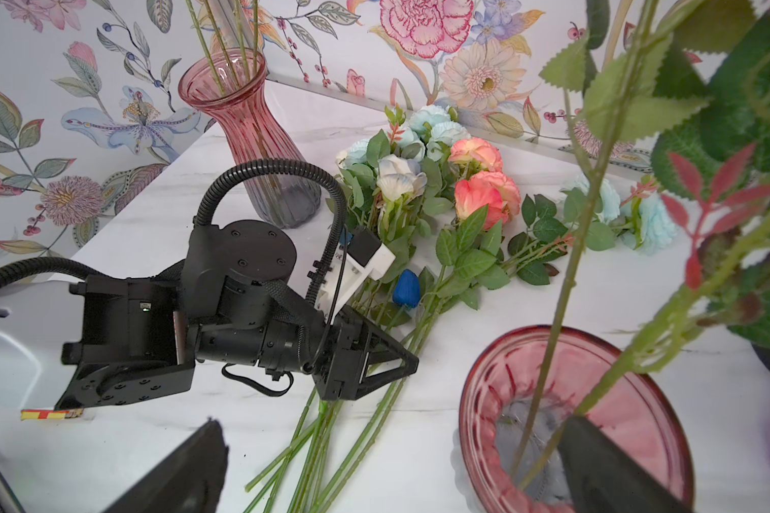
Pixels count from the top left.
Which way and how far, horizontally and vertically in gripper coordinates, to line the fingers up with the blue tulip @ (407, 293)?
right by 0.017 meters and down by 0.135 meters

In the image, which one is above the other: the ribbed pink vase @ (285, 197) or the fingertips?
the ribbed pink vase @ (285, 197)

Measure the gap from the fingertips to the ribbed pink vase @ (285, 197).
0.446 meters

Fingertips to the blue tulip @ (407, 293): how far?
0.313 meters

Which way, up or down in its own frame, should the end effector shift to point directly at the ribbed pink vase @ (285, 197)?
down

